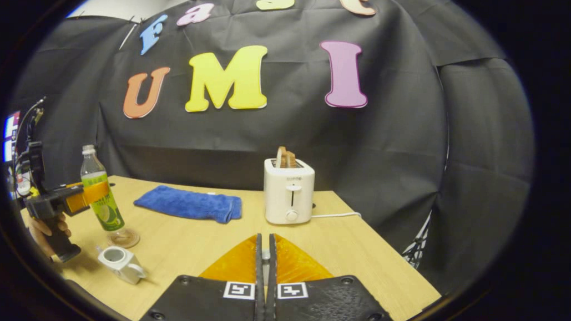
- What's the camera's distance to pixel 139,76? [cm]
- That's 64 centimetres.
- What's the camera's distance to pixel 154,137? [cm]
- That's 66 centimetres.
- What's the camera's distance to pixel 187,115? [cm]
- That's 65 centimetres.
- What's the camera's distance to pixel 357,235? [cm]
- That's 38 centimetres.
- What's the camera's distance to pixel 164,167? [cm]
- That's 68 centimetres.
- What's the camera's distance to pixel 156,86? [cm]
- That's 65 centimetres.
